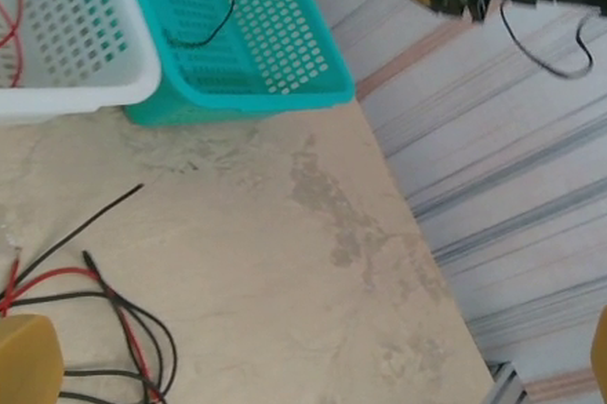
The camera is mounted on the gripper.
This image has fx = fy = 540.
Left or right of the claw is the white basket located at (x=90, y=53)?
left
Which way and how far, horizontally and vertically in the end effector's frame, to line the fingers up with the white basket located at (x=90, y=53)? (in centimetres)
17.5 left, 5.1 down
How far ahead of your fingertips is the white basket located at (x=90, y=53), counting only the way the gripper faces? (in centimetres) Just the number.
32.4
